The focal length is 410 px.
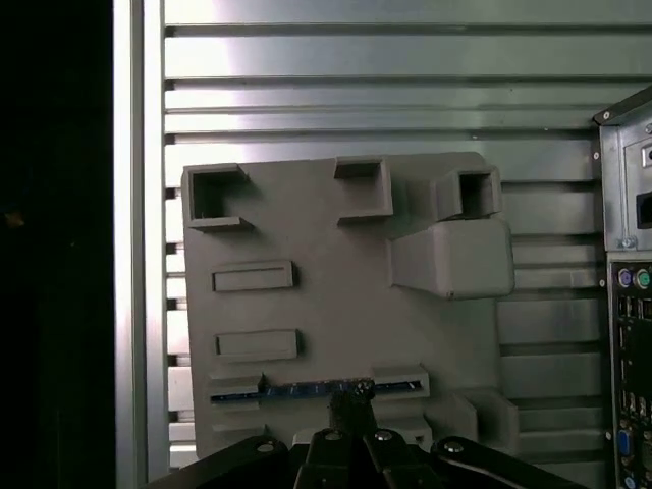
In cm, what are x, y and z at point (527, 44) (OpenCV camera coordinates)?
(15.2, -15.5, 30.0)

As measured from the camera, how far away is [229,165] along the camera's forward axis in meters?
0.247

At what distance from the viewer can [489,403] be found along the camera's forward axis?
0.865ft

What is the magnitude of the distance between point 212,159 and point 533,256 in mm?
246

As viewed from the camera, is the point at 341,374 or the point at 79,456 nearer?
the point at 341,374

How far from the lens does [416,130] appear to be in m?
0.296

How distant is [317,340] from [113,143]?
0.204 m

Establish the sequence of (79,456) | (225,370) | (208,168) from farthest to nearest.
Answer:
(79,456), (225,370), (208,168)

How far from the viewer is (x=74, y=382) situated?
1.061m

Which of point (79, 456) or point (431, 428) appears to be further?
point (79, 456)

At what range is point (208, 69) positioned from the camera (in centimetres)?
29.4

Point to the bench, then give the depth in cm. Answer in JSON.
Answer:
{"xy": [408, 92], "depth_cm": 29.7}

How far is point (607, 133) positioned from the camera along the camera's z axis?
289 mm

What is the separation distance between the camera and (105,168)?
107.8cm

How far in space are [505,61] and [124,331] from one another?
0.342 metres

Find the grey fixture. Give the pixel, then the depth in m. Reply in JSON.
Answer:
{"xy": [336, 307], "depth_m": 0.283}

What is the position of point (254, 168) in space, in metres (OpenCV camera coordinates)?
(-0.050, -0.058, 0.286)

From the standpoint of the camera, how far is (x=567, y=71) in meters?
0.301

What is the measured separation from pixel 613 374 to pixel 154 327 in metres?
0.326
